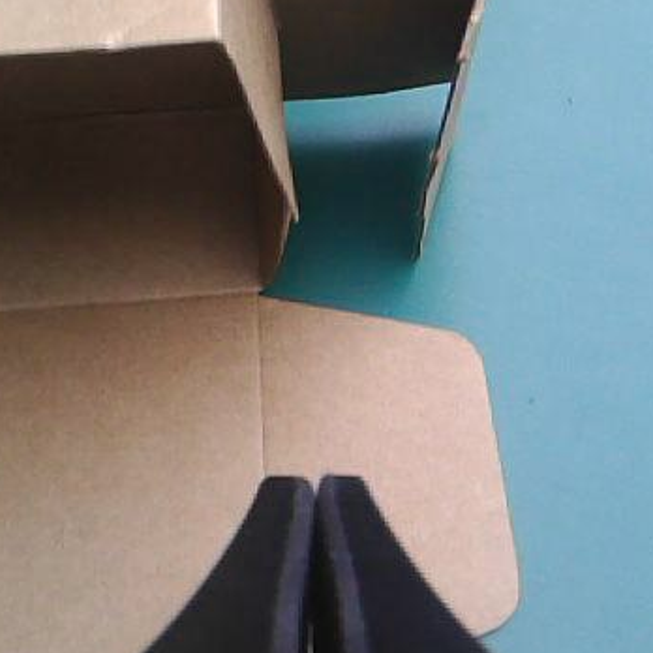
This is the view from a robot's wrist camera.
How far does the box at (6, 379) lie from the point of view of this shot? Tell me briefly.
Answer: Roughly 40.0 centimeters.
The box at (6, 379) sits on which side of the fingers, left or right? Tell me briefly.
Answer: Left for the box at (6, 379).
